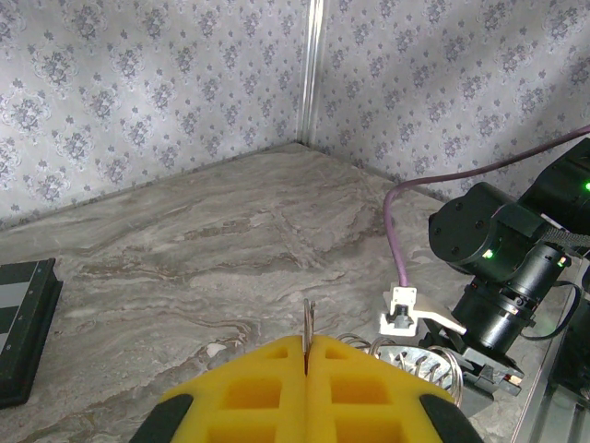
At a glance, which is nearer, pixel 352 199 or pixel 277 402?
pixel 277 402

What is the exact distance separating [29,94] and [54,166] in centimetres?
12.2

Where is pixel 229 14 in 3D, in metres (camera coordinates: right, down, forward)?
(-0.148, -0.436, 0.753)

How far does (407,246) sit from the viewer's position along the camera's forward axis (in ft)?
2.06

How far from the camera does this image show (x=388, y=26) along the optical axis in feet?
2.68

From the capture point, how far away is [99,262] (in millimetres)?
528

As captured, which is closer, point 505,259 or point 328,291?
point 505,259

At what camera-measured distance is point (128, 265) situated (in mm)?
527

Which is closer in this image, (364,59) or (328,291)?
(328,291)

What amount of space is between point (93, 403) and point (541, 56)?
0.86 meters

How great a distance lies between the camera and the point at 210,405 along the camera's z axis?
61 millimetres

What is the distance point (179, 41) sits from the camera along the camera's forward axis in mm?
697

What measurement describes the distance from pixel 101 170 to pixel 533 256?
0.70 meters

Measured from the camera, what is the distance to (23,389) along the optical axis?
1.138 ft

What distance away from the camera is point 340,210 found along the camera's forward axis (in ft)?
2.35

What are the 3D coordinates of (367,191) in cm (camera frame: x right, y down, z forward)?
(14.9, -6.7, 79.7)

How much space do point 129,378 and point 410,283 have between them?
1.287 ft
